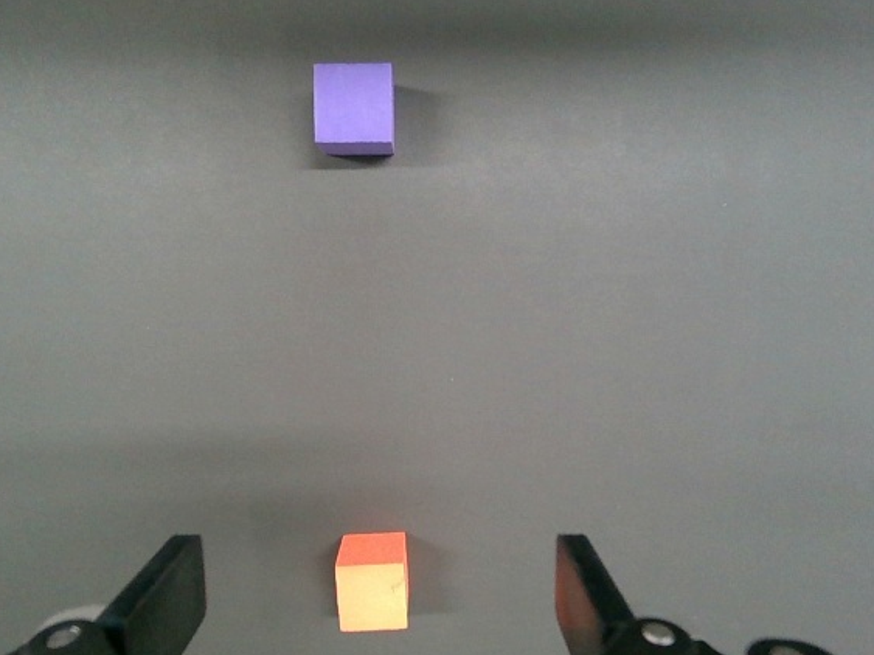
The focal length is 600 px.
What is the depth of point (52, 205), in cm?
54.4
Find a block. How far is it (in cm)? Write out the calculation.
Position in the image: (353, 92)
Edge pixels: (353, 64), (353, 154)
Size in the image = 154 − 64 = 90 px
Physical size ≈ 7.0 cm
Depth = focal length × physical size ÷ size in the image = 600 × 7.0 ÷ 90 = 46.7 cm
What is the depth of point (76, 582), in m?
0.593
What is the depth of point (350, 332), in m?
0.559
